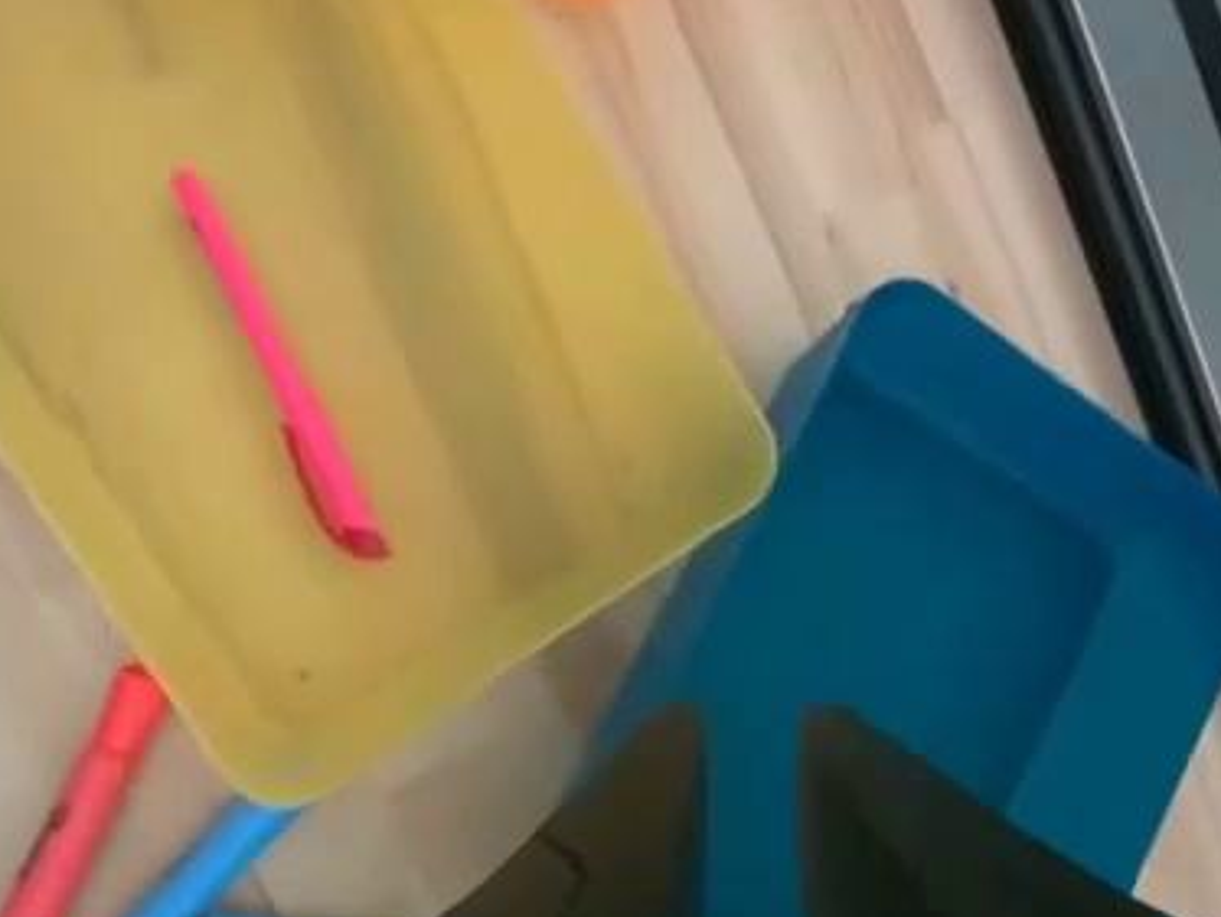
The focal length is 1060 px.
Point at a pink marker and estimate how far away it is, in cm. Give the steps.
Location: (334, 494)
Opposite edges: (174, 172), (365, 555)
Size in the image = √((365 - 174)² + (555 - 172)²) = 428 px
Real size ≈ 13.6 cm
Distance = focal length · real size / size in the image = 1060 · 13.6 / 428 = 33.7 cm
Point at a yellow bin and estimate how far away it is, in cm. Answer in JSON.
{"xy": [559, 445], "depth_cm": 37.4}
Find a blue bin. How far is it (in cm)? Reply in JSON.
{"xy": [987, 579], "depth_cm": 42.8}
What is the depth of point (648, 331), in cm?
36.7
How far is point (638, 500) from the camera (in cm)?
38.1
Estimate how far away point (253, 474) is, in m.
0.347
